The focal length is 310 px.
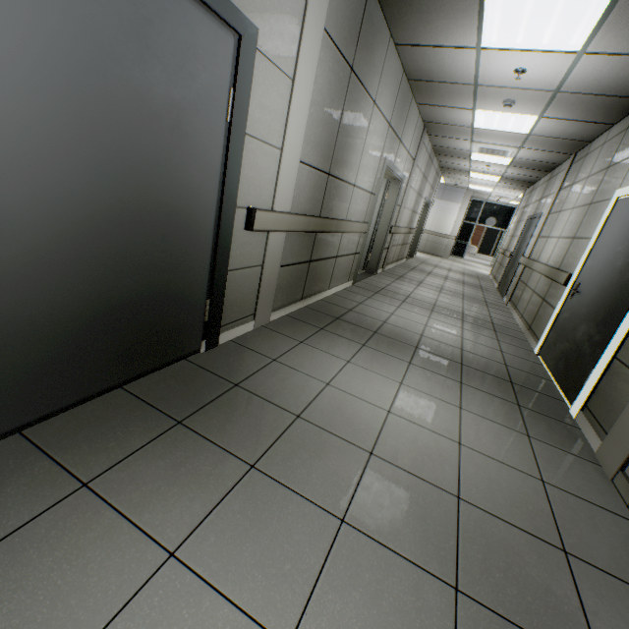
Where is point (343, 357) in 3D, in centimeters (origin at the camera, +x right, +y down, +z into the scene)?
(27, 40, 298)

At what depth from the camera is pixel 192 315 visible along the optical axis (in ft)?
7.43

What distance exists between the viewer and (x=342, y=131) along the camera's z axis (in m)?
3.46

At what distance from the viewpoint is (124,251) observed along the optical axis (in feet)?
5.38

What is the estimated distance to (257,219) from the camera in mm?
2527

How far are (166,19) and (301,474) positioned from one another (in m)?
2.27

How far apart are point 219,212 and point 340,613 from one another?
2.18 m

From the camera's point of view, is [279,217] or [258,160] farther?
[279,217]

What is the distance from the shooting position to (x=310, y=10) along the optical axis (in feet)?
7.52

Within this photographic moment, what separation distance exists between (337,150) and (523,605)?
380 cm

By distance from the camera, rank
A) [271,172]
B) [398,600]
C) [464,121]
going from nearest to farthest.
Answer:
[398,600] → [271,172] → [464,121]

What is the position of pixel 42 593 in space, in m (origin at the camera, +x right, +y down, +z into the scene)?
(-0.85, 0.87, 0.98)

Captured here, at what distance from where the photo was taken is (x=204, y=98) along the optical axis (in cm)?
176

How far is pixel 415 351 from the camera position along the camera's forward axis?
3510 millimetres

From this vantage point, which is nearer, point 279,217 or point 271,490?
point 271,490

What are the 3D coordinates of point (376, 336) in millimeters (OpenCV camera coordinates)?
(729, 258, 3674)

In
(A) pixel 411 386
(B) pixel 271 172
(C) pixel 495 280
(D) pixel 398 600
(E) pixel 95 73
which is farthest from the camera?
(C) pixel 495 280

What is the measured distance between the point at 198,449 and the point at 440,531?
1.25 meters

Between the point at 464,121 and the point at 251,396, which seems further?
the point at 464,121

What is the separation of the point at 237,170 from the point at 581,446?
3301 mm

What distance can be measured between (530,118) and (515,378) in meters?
4.48

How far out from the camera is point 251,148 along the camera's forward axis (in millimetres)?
2260

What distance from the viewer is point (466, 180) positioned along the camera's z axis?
12336 mm
